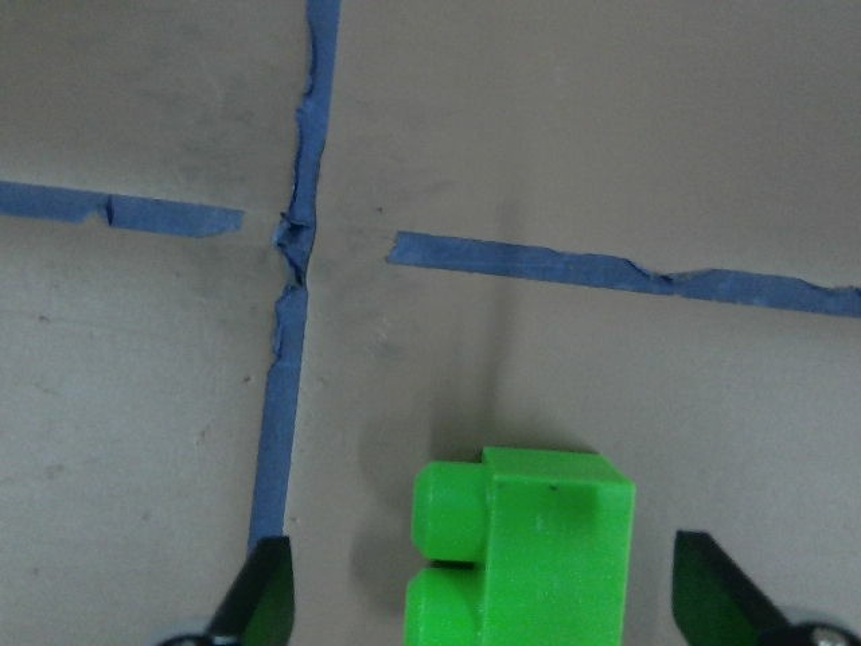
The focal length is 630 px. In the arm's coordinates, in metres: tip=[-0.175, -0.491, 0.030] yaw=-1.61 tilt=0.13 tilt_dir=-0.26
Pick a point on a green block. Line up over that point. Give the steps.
Green block: pixel (538, 552)
Spot straight below the gripper: (478, 545)
Error right in the image ≈ 0.015 m
Error up in the image ≈ -0.001 m
Image right, in the arm's axes = (cos(yaw), sin(yaw)) = (cos(-1.61), sin(-1.61)) = (-0.039, -0.999)
Image up, in the arm's axes = (-sin(yaw), cos(yaw)) = (0.999, -0.039)
Move = error right × image right + error up × image up = 0.015 × (-0.039, -0.999) + (-0.001) × (0.999, -0.039) = (-0.002, -0.015) m
Target = tip + move = (-0.175, -0.491) + (-0.002, -0.015) = (-0.177, -0.506) m
Distance to move = √((-0.002)² + (-0.015)²) = 0.015 m
Lined up before the move (within 0.02 m)? 0.015 < 0.02, so yes
